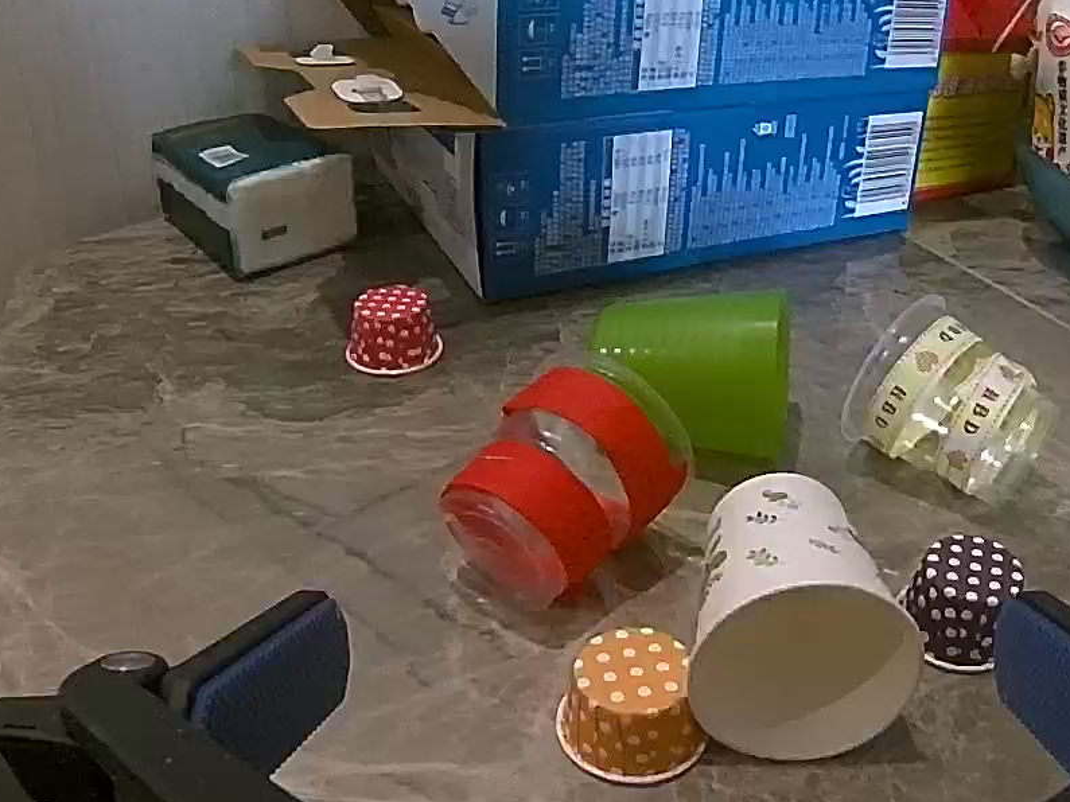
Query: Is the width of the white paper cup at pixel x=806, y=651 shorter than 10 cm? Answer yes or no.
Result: Yes
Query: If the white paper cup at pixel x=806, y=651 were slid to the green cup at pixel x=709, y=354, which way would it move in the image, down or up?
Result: Up
